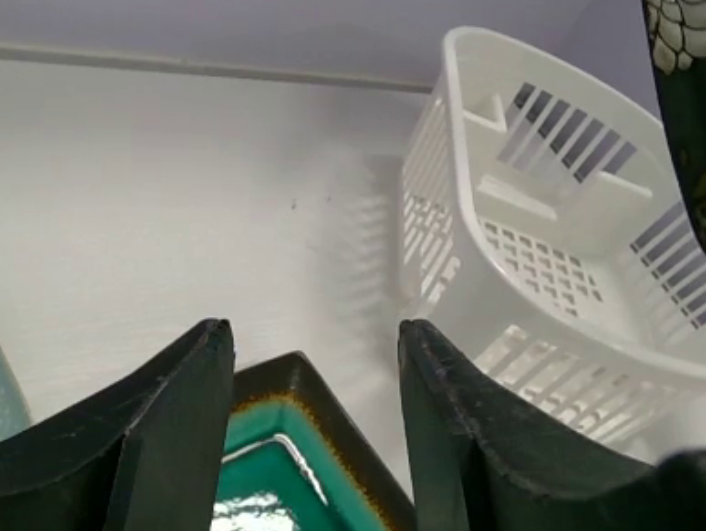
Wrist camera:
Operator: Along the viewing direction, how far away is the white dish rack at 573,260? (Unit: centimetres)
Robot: 80.6 cm
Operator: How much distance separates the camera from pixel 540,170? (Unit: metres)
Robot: 0.787 m
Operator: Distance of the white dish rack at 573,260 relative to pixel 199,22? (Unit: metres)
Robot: 0.487 m
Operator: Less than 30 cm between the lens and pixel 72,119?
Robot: no
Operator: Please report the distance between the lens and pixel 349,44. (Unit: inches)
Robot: 34.2 in
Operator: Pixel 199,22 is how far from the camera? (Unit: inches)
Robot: 29.8 in
